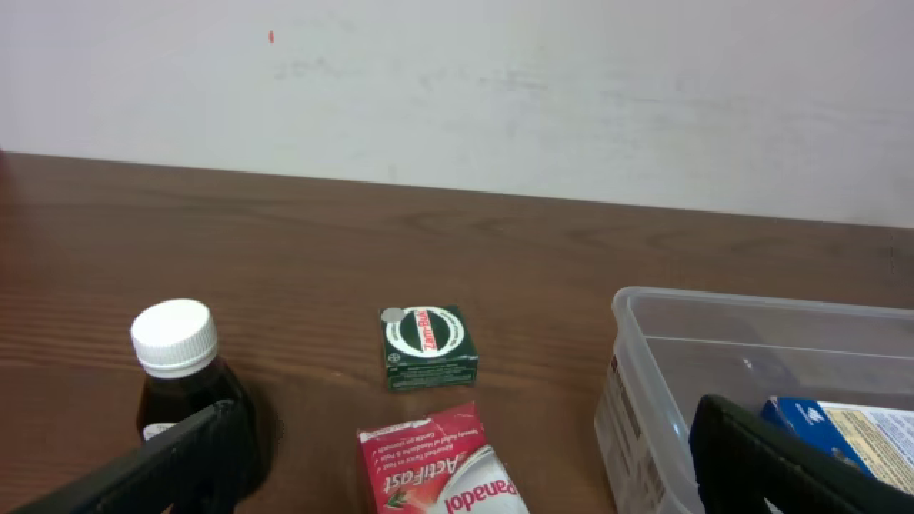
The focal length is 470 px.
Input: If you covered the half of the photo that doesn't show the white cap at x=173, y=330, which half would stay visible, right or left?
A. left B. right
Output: A.
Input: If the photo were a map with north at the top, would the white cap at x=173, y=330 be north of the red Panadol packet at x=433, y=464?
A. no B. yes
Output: B.
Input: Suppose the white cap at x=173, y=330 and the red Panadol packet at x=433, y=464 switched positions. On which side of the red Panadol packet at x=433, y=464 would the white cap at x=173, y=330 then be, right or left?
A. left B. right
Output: B.
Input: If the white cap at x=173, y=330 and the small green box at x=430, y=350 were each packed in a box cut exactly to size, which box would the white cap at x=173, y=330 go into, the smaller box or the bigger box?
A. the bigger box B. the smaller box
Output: B.
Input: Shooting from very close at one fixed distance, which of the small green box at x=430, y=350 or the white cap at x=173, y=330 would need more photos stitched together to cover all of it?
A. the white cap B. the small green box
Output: B.
